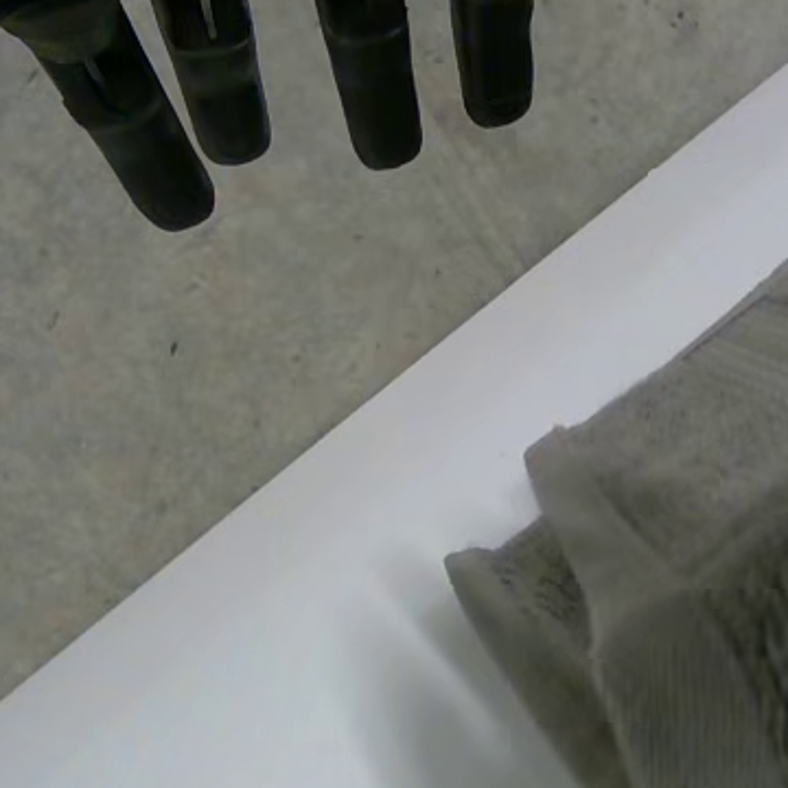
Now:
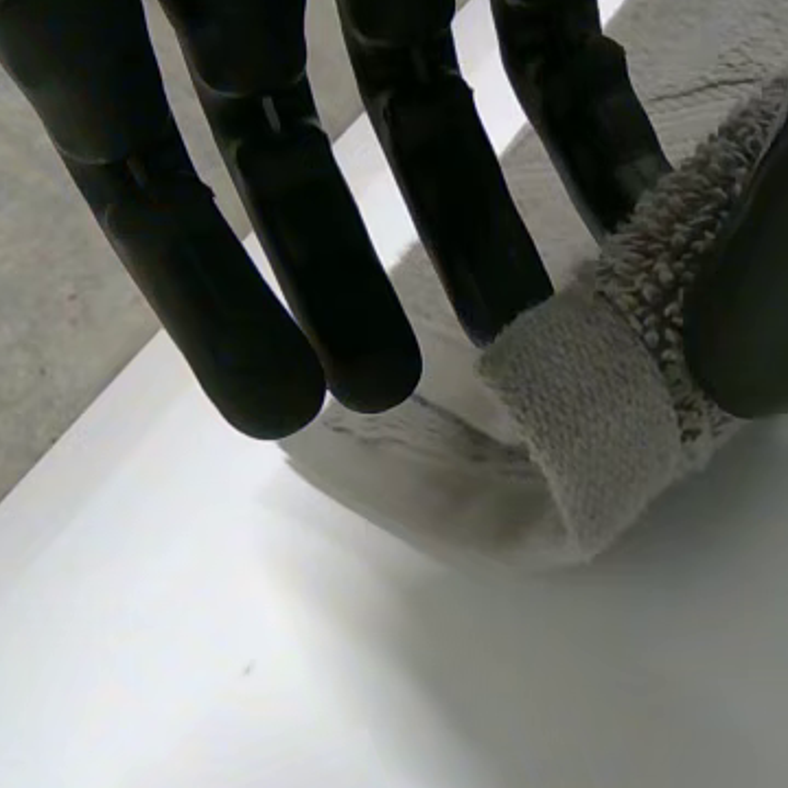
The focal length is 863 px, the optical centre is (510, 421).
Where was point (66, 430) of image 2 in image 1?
[266, 482]
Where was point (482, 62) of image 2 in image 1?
[733, 190]
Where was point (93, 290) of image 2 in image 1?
[316, 354]
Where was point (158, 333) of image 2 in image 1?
[367, 405]
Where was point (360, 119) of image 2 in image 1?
[594, 223]
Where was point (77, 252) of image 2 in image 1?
[309, 318]
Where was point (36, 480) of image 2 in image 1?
[232, 529]
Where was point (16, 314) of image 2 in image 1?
[245, 367]
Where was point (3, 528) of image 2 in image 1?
[195, 573]
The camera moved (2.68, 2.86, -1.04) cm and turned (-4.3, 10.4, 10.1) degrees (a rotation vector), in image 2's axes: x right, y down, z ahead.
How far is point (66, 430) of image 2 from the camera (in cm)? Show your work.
Same point in image 1: (266, 482)
Lens distortion: small
With the camera's turn undone = (266, 482) rotated by (4.3, -10.4, -10.1) degrees = (98, 478)
Disparity in y = 478 - 430 = 48 px
Pixels from centre = 478 - 421 = 57 px
Depth = (focal length · move down - pixels from centre · move ahead) / disparity = (863 · 2.86 - 57 · (-1.04)) / 48 = (2468.18 - (-59.28)) / 48 = 2527.46 / 48 = 52.7 cm
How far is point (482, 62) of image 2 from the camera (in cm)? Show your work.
Same point in image 1: (733, 190)
Lens distortion: small
With the camera's turn undone = (733, 190) rotated by (4.3, -10.4, -10.1) degrees = (527, 104)
Disparity in x = 527 - 482 = 45 px
Pixels from centre = 527 - 510 = 17 px
Depth = (focal length · move right - pixels from centre · move ahead) / disparity = (863 · 2.68 - 17 · (-1.04)) / 45 = (2312.84 - (-17.68)) / 45 = 2330.52 / 45 = 51.8 cm
